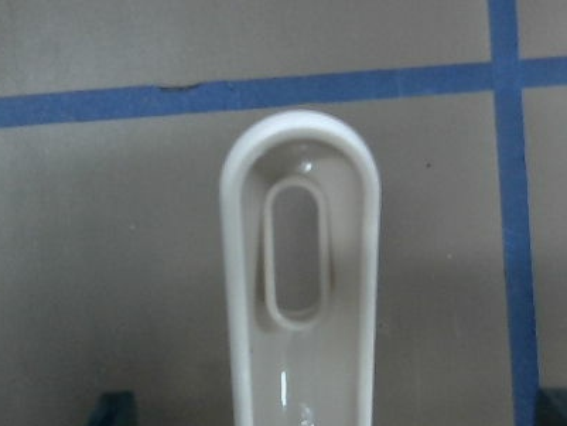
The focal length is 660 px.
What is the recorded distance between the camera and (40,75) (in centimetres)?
21.8

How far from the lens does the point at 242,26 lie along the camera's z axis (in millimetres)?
221

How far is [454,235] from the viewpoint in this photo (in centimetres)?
22.7

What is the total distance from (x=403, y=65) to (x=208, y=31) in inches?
2.60

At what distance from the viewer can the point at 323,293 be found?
8.86 inches

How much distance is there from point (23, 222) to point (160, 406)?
7.7 cm

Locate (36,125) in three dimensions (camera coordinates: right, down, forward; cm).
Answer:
(-8.1, -2.9, 21.9)

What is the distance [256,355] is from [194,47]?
0.346 ft

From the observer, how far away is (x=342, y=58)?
0.732ft

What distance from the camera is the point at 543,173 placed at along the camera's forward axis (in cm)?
22.8

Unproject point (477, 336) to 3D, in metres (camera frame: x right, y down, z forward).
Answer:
(0.068, 0.043, 0.229)

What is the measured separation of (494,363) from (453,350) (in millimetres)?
15

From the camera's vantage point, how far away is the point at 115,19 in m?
0.219

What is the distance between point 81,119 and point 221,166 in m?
0.048

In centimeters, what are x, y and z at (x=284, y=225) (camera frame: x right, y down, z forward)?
(0.0, 0.4, 22.4)

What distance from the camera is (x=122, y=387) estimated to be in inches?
8.79

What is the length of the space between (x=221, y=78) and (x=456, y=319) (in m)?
0.115

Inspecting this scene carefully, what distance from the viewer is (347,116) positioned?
22.4 centimetres
